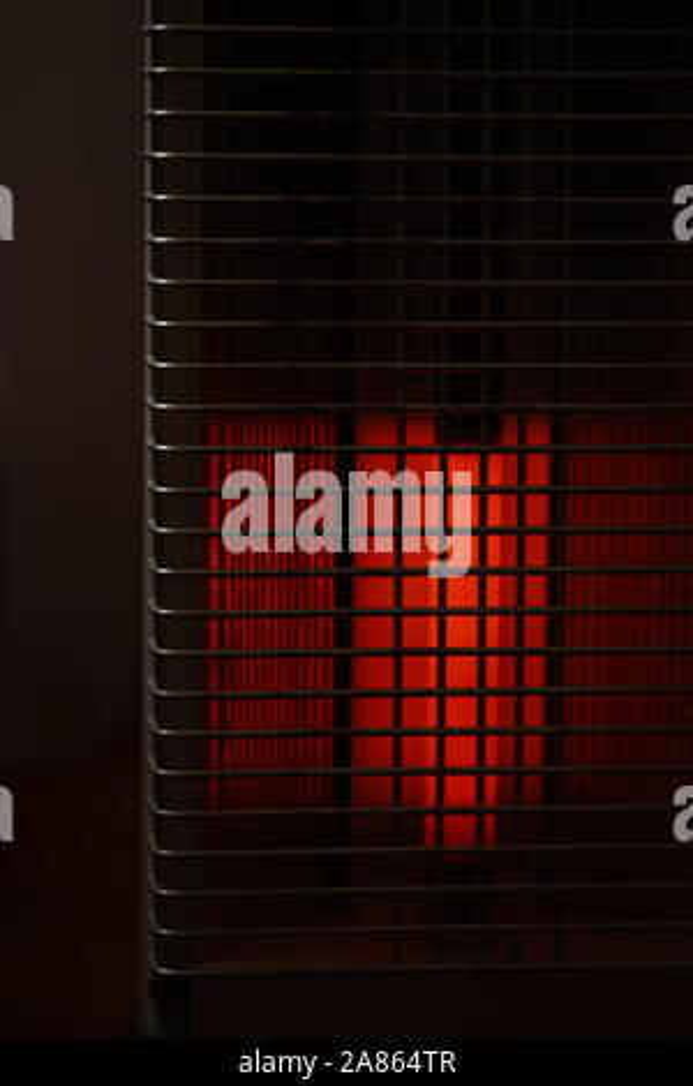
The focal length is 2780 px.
Let me know the depth of the glowing red heating element.
[A] 434 mm
[B] 1354 mm
[C] 246 mm
[D] 767 mm
[D] 767 mm
